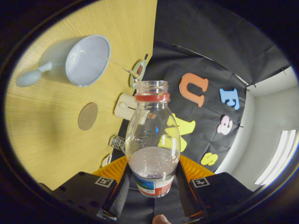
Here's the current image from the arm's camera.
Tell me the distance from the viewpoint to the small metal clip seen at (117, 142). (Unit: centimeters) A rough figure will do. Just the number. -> 60
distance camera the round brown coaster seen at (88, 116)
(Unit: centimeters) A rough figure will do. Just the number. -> 32
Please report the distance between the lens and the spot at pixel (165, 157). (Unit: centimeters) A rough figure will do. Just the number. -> 9
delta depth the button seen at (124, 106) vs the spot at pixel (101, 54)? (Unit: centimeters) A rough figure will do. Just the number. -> 39
